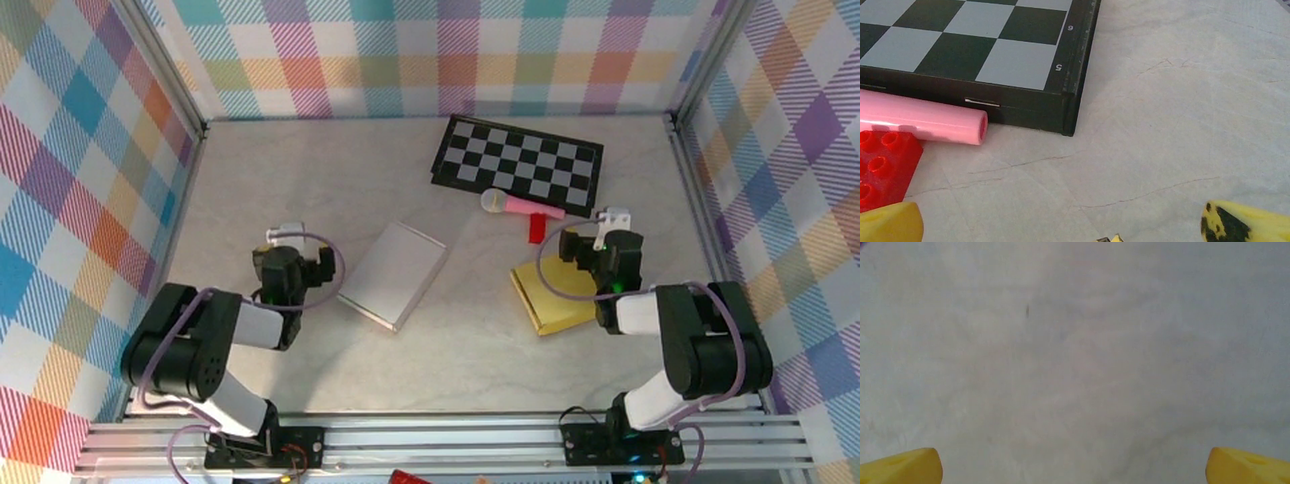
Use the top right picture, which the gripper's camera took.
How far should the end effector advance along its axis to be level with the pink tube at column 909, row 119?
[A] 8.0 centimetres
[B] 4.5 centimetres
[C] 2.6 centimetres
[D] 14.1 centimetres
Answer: A
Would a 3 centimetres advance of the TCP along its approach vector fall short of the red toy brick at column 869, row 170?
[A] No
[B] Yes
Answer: B
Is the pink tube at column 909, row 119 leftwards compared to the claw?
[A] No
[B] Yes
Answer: B
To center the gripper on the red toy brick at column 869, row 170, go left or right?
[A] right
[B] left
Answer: B
